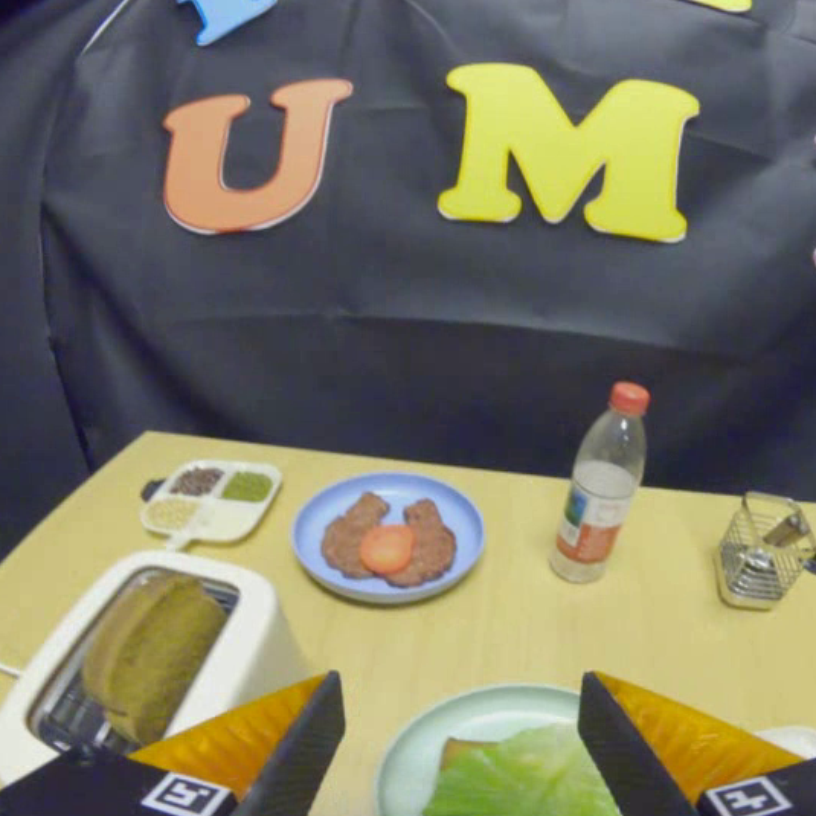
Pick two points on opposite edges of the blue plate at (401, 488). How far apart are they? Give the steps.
Real span: about 20.5 cm
Opposite edges: (292, 538), (484, 538)
Span in pixels = 484 - 292 = 192 px
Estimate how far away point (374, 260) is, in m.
0.64
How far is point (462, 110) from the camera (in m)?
0.51
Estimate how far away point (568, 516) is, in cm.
46.9
